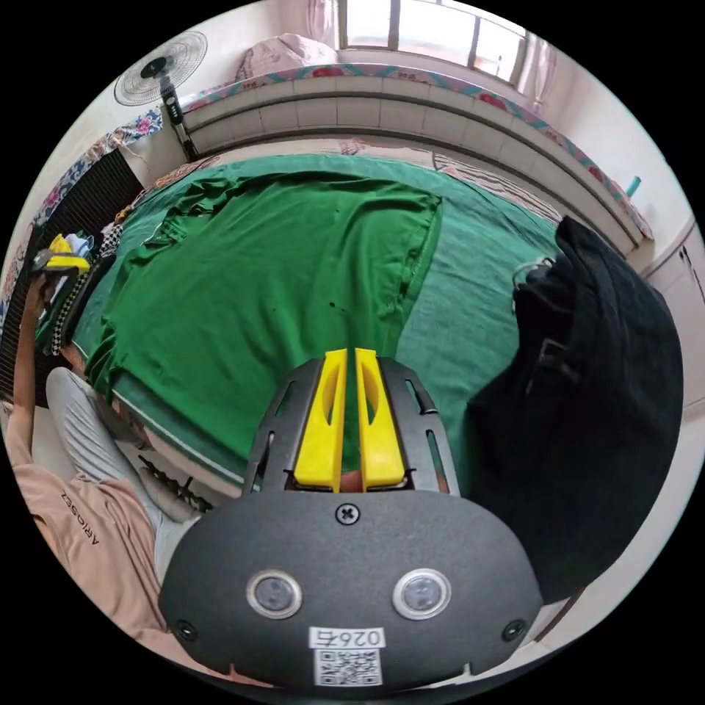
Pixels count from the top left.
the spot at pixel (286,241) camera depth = 421 mm
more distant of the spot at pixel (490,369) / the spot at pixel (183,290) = The spot at pixel (183,290)
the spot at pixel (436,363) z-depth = 342 mm
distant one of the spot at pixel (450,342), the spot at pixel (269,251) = The spot at pixel (269,251)
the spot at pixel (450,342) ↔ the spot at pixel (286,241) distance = 418 mm
